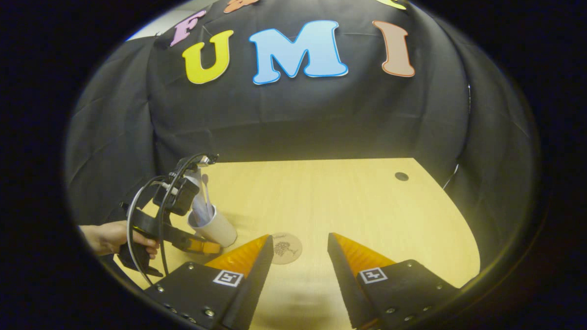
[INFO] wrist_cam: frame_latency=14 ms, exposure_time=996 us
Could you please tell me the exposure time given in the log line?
The exposure time is 996 us.
From this vantage point, how far off is the coaster at (284, 247)? A rough figure will do. Spell it out.
Twenty-eight centimetres.
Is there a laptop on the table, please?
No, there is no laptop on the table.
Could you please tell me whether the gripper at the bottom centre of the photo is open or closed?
It is open.
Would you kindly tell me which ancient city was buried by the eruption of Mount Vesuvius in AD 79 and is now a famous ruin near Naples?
Pompeii.
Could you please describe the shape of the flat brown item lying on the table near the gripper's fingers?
The flat brown item is round, like a disc.
